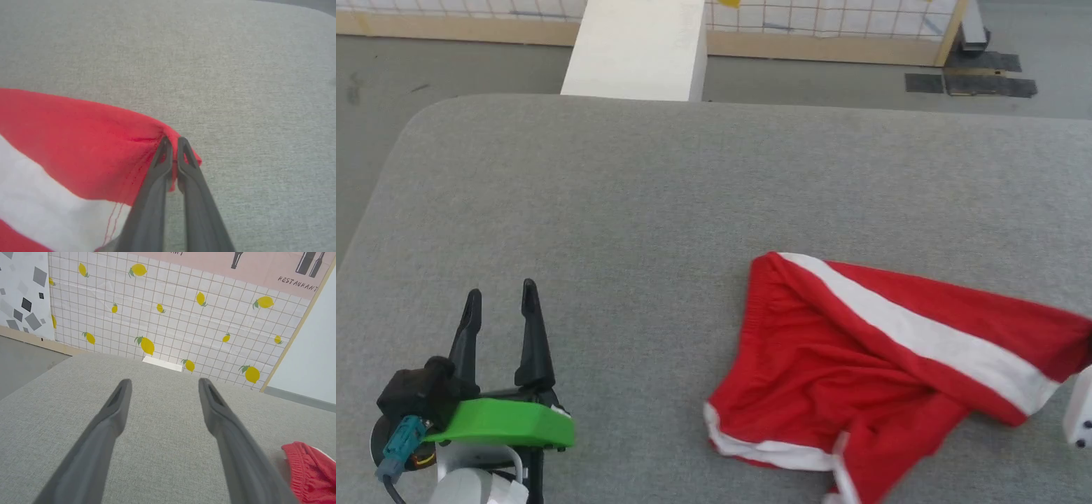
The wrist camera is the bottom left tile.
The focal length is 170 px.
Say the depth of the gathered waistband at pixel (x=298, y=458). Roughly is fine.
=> approx. 25 centimeters
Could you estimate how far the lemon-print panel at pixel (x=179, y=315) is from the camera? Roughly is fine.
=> approx. 84 centimeters
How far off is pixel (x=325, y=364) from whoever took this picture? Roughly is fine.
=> approx. 103 centimeters
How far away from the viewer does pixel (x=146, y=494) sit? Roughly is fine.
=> approx. 19 centimeters
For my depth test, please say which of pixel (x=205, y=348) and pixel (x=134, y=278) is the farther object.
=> pixel (x=205, y=348)
